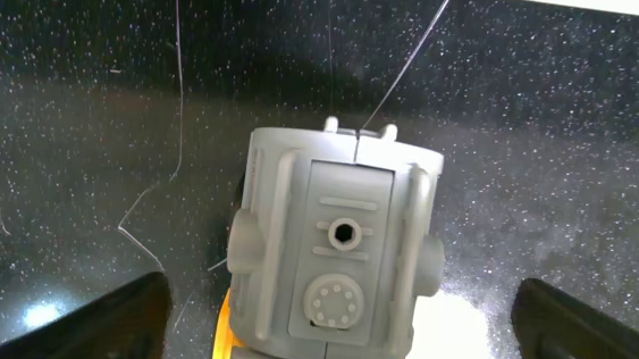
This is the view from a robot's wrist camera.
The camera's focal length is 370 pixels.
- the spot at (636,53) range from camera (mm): 146
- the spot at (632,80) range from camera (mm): 146
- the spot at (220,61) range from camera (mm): 137
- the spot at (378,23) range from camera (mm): 139
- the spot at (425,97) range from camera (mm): 141
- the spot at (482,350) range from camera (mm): 144
